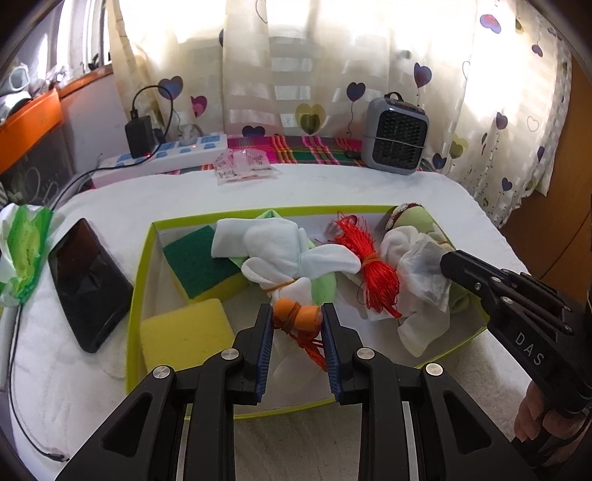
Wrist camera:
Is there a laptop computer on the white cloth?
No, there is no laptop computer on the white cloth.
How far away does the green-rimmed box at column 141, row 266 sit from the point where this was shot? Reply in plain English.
Maybe 13.9 cm.
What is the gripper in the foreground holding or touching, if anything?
The gripper appears to be holding a small orange object between its fingertips.
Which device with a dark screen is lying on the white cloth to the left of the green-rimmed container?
A black smartphone
